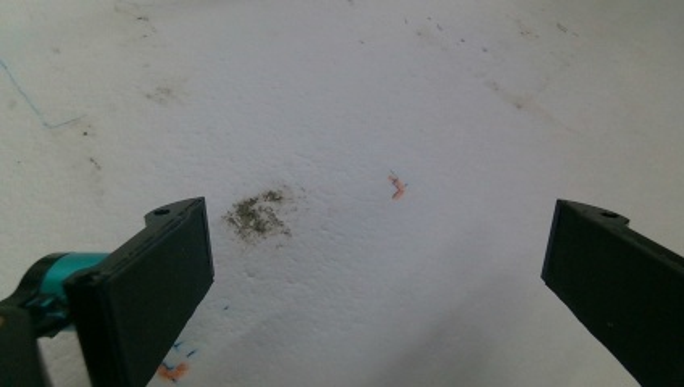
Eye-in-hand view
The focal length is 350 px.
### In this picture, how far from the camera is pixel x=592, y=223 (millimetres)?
80mm.

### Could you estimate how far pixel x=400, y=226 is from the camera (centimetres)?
Roughly 13.3cm.

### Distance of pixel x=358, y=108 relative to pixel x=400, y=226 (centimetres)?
6.2cm

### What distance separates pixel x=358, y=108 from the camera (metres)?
Pixel x=358, y=108 sits about 0.163m away.

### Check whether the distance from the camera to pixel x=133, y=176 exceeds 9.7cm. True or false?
true

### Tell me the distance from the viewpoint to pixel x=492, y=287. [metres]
The camera is 0.126m from pixel x=492, y=287.

